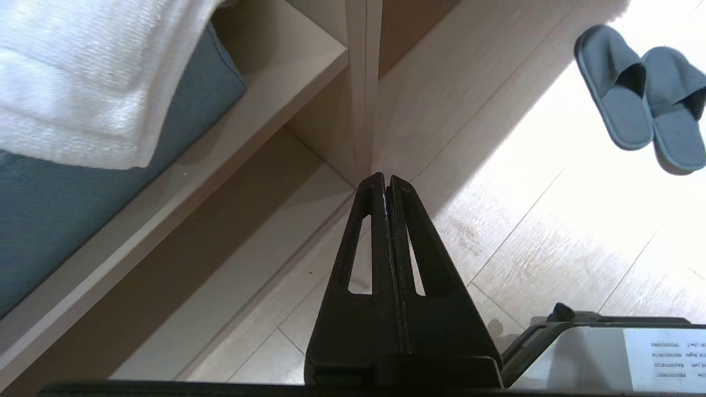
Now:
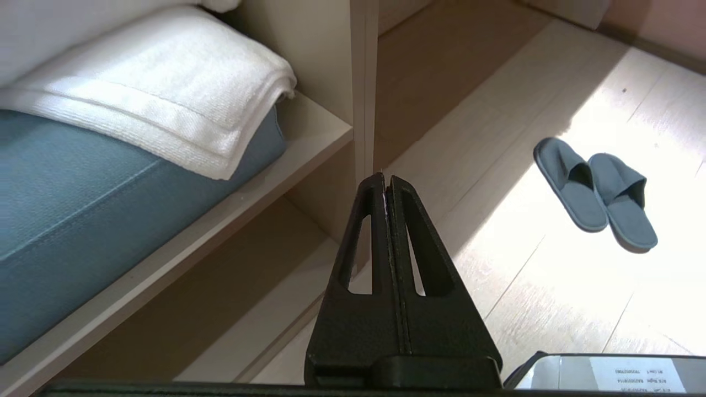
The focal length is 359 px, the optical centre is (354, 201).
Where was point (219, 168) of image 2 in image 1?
[123, 156]
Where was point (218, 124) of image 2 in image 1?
[98, 83]
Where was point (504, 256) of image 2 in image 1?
[525, 179]
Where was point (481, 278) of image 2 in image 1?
[496, 205]
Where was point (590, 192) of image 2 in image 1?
[639, 100]
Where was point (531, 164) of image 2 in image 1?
[571, 62]
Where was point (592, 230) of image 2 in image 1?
[631, 148]
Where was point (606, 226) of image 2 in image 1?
[649, 143]
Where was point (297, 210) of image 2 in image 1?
[282, 130]
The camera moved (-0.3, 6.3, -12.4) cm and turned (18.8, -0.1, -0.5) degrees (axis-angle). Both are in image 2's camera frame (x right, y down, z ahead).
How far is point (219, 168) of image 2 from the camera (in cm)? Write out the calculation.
Same point in image 1: (123, 156)
Lens distortion: small
Without the rotation = (123, 156) rotated by (-18.8, 0.1, 0.5) degrees = (121, 273)
Shift in y = 273 - 168 = 105 px
Pixels from centre = 273 - 201 = 72 px
Depth = (focal length * move down - pixels from centre * move ahead) / shift = (359 * 6.3 - 72 * (-12.4)) / 105 = (2261.7 - (-892.8)) / 105 = 3154.5 / 105 = 30.0 cm
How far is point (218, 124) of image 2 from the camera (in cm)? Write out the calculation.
Same point in image 1: (98, 83)
Lens distortion: small
Without the rotation = (98, 83) rotated by (-18.8, 0.1, 0.5) degrees = (112, 203)
Shift in x = 112 - 218 = -106 px
Pixels from centre = 112 - 354 = -242 px
Depth = (focal length * move right - pixels from centre * move ahead) / shift = (359 * (-0.3) - (-242) * (-12.4)) / (-106) = (-107.7 - 3000.8) / (-106) = -3108.5 / (-106) = 29.3 cm
